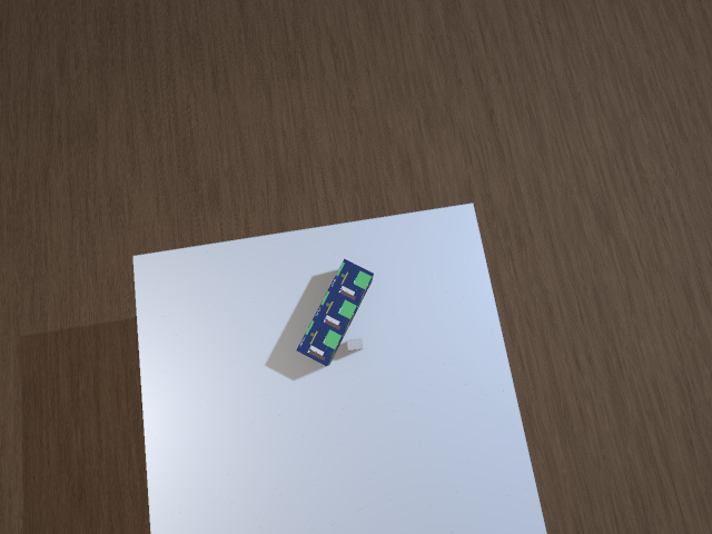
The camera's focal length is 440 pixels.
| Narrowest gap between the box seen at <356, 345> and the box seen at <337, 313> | 0.010 m |
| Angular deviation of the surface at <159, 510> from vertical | 90 degrees |
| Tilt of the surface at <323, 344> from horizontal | 0 degrees |
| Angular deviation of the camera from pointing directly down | 11 degrees |
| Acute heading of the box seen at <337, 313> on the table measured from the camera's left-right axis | 63 degrees |
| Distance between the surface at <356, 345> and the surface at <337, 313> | 0.068 m |
